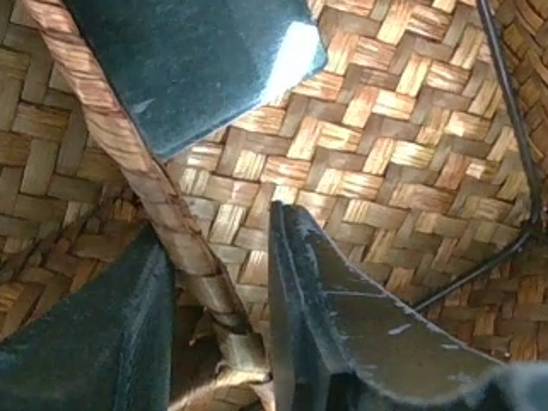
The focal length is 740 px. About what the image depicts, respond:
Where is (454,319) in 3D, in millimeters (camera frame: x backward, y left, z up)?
(-234, -55, -34)

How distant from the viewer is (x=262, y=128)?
0.194 meters

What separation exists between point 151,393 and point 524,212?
0.524 ft

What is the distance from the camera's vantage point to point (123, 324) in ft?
0.298

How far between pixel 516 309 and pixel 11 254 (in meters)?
0.147

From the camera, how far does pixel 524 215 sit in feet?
0.786

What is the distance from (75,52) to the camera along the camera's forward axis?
0.115 meters

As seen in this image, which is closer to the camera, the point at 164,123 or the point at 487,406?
the point at 487,406

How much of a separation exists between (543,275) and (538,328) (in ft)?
0.061

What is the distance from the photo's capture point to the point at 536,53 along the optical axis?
0.198 metres

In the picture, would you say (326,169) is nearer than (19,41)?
No

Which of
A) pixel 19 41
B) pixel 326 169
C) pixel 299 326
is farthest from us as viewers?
pixel 326 169

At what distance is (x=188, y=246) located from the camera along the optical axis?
0.127m

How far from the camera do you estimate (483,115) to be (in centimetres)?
22.0

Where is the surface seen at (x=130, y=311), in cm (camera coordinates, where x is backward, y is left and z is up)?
(-9.6, 1.9, -1.3)

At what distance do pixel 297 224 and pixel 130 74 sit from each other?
42 mm

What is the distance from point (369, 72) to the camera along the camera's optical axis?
200 millimetres

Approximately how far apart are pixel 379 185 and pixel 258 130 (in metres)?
0.044

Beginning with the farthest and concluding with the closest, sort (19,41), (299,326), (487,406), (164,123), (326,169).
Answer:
(326,169) > (19,41) > (164,123) > (299,326) > (487,406)

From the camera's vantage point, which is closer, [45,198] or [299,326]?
[299,326]

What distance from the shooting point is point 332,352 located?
8.8 cm

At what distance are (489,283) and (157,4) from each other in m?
0.156

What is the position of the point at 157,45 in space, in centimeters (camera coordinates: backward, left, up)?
(-12.5, 2.0, 2.8)
